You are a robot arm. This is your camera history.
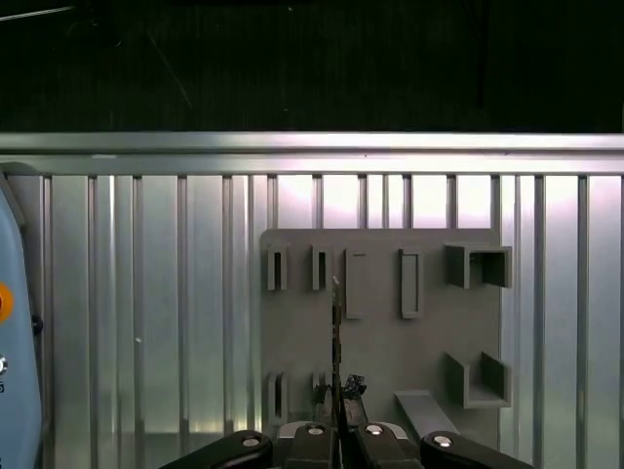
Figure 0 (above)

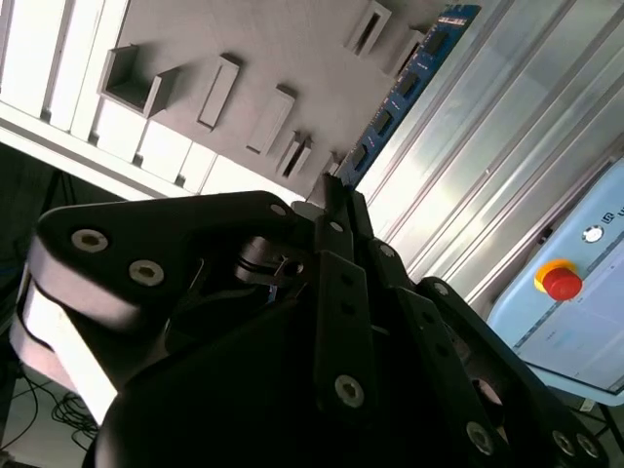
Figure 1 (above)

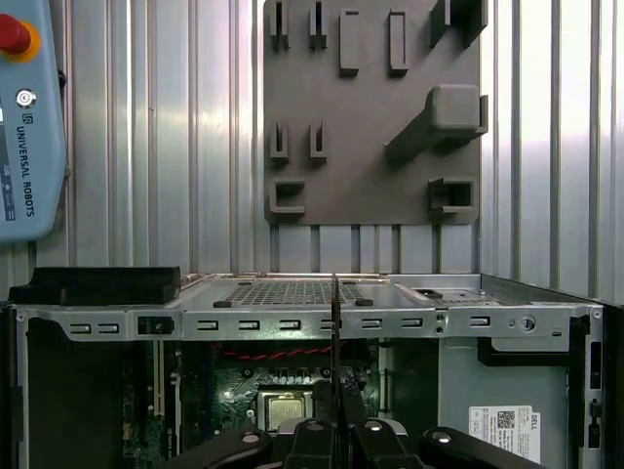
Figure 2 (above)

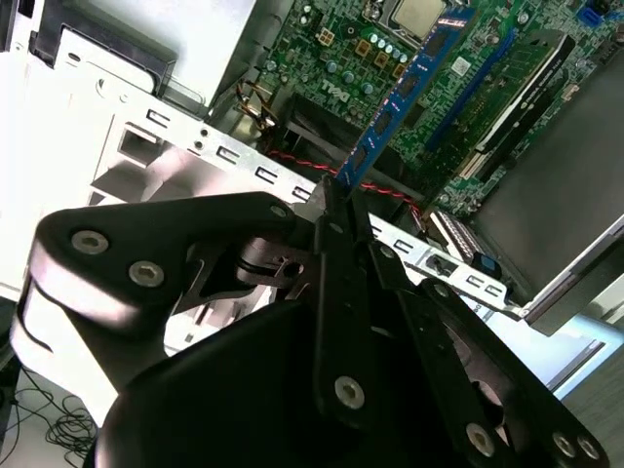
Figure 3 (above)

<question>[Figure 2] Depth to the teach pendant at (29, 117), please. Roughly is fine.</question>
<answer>~33 centimeters</answer>
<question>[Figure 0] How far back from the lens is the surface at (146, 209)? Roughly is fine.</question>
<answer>~34 centimeters</answer>
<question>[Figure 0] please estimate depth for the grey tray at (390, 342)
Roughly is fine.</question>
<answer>~34 centimeters</answer>
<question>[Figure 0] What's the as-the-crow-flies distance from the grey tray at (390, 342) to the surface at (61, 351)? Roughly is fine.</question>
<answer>~29 centimeters</answer>
